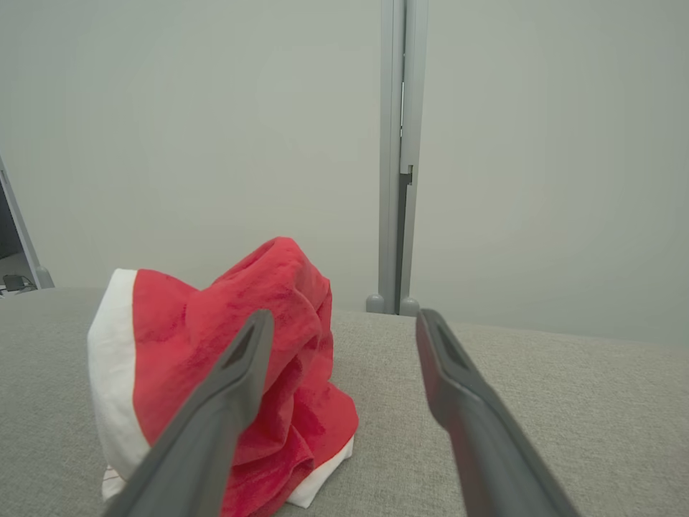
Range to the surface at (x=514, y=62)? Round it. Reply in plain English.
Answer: The surface at (x=514, y=62) lies at roughly 22 in from the camera.
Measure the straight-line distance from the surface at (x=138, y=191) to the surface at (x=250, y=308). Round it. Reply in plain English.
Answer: In the real scene, the surface at (x=138, y=191) and the surface at (x=250, y=308) are separated by 32 in, point to point.
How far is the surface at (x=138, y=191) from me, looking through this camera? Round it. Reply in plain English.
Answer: The distance between the lens and the surface at (x=138, y=191) is 32 in.
